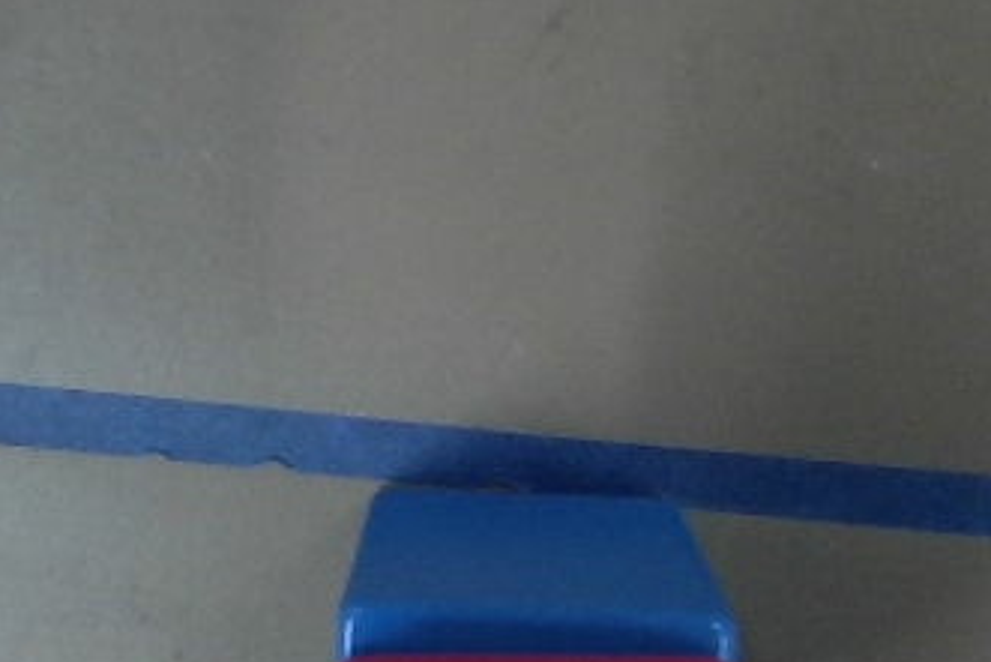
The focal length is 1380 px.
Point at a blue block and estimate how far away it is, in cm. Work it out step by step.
Position in the image: (465, 573)
Opposite edges: (352, 574), (714, 580)
Size in pixels = √((714 - 352)² + (580 - 574)²) = 362 px
Real size ≈ 4.8 cm
Distance = focal length · real size / size in pixels = 1380 · 4.8 / 362 = 18.3 cm
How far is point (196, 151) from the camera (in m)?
0.205
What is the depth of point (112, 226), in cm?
20.9
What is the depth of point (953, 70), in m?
0.200
